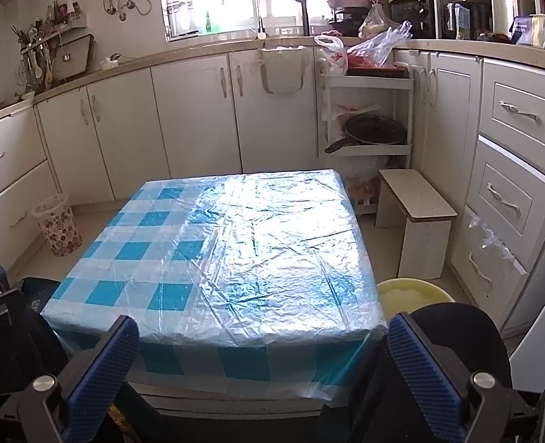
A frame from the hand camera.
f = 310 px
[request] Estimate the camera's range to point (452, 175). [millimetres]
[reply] 893 mm
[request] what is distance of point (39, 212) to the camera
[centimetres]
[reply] 118.7 cm
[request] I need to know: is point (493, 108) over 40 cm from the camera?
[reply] Yes
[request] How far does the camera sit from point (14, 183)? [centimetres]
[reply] 111.1 cm
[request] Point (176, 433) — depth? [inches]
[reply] 22.8 in
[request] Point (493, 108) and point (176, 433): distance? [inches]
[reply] 44.8 in
